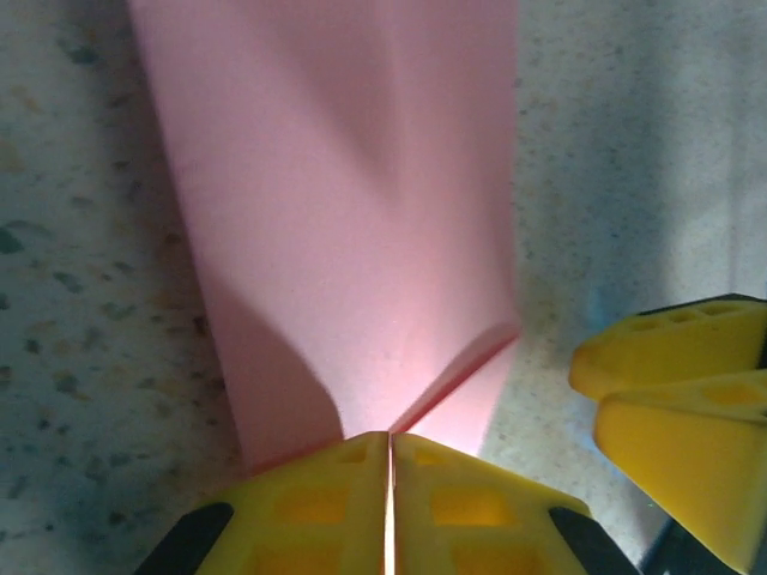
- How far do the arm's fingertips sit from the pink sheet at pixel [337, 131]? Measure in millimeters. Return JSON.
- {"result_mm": 65}
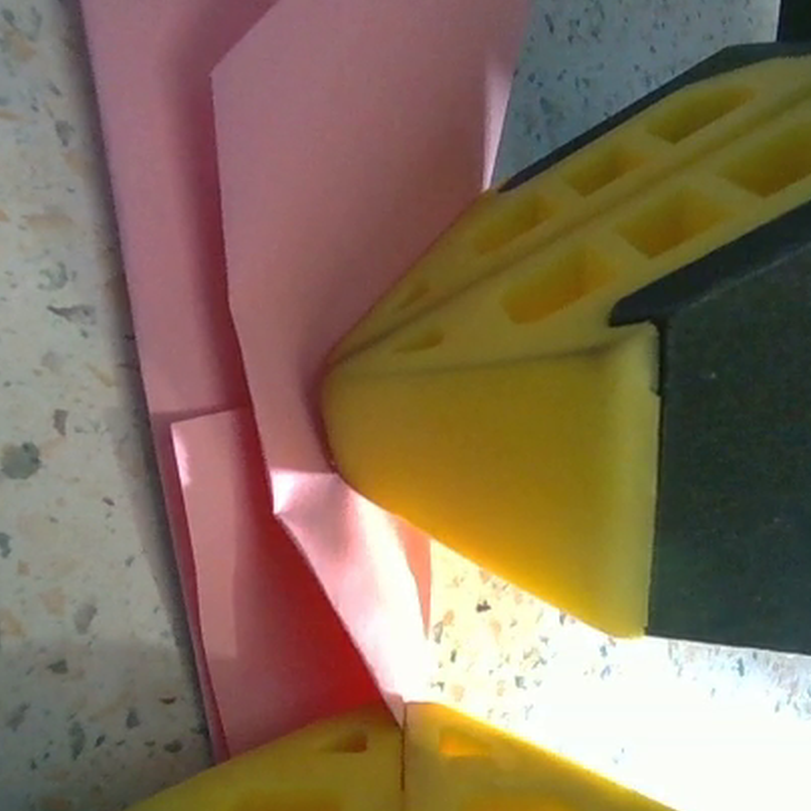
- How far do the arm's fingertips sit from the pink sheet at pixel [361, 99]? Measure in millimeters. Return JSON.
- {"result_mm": 77}
